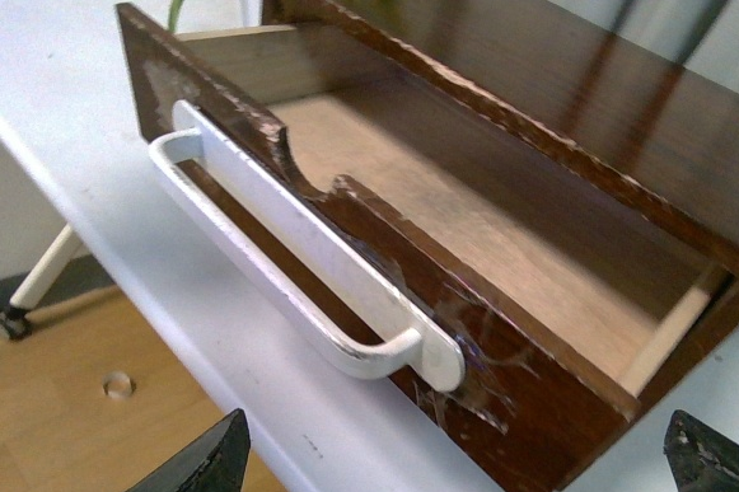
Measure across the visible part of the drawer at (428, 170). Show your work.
True size ≈ 33.9 cm
Opposite edges: (279, 24), (660, 397)
Apparent size = √((660 − 279)² + (397 − 24)²) = 533 px
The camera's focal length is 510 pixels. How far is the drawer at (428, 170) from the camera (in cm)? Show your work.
Depth = focal length × true size / apparent size = 510 × 33.9 / 533 = 32.4 cm
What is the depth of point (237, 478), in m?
0.095
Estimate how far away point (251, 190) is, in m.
0.241
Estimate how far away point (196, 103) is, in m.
0.256
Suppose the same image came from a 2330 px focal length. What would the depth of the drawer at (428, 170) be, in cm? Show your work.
Depth = focal length × true size / apparent size = 2330 × 33.9 / 533 = 148.2 cm
